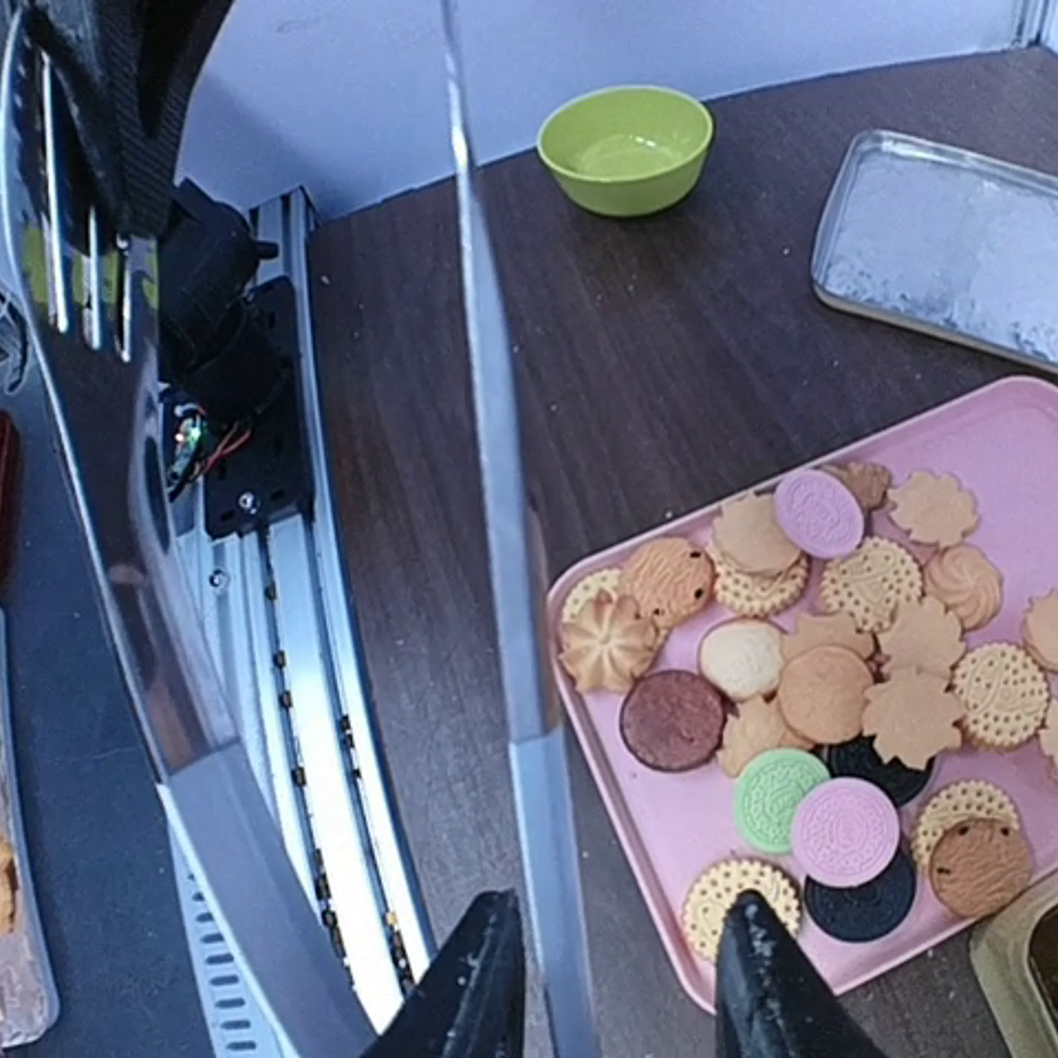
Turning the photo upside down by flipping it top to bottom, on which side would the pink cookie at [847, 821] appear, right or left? right
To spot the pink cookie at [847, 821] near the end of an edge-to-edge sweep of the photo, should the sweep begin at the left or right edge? left
